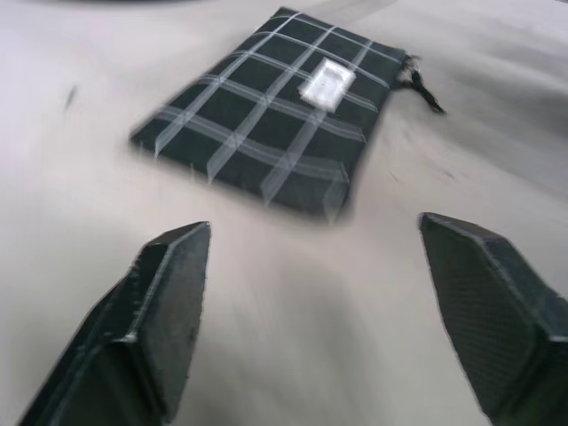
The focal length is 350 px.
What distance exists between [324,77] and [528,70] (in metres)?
0.245

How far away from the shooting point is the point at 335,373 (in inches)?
5.13

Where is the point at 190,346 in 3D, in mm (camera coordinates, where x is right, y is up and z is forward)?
(-21, -30, 79)

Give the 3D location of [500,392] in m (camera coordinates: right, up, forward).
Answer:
(0.041, -0.034, 0.065)

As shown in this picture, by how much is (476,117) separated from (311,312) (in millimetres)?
223

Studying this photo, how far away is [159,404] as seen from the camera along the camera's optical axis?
0.211 ft

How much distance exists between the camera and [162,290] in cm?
6.5

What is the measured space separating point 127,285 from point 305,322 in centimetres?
9.2

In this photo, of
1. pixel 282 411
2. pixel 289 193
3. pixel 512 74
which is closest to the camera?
pixel 282 411

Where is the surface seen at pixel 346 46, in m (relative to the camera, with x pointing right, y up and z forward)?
(0.051, 0.136, 0.282)

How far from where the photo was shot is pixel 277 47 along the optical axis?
26.4 centimetres

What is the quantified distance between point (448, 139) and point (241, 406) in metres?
0.222

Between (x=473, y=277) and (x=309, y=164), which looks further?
(x=309, y=164)

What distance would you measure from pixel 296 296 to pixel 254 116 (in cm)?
11.5

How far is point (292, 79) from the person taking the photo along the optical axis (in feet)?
0.781

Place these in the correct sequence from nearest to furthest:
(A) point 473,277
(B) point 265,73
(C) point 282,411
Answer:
1. (A) point 473,277
2. (C) point 282,411
3. (B) point 265,73

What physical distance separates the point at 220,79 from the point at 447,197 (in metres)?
0.162

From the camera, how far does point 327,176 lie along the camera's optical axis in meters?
0.194

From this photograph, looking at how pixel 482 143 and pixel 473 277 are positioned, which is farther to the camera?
pixel 482 143

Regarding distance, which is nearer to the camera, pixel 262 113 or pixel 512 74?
pixel 262 113

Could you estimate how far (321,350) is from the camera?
13.6 cm

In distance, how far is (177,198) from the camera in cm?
17.8

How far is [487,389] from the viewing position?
0.068m
